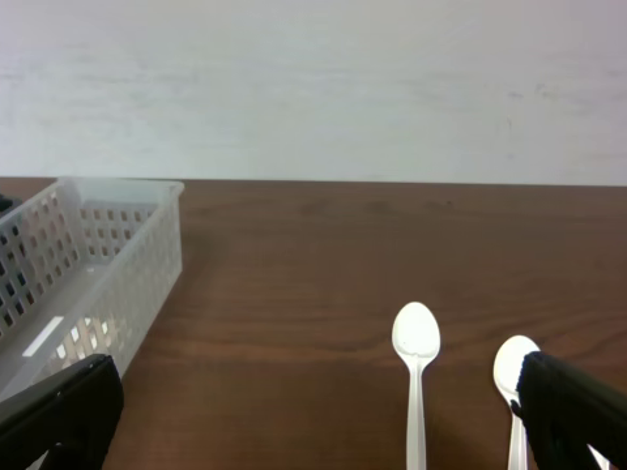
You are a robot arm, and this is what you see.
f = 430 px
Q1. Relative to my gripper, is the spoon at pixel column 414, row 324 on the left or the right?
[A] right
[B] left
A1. A

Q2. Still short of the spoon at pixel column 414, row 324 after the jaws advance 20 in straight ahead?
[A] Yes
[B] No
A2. B

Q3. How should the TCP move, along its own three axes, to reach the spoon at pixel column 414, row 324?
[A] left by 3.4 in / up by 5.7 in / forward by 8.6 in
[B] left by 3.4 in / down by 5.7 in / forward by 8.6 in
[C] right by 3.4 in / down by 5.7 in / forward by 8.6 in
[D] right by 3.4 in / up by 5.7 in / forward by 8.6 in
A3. C

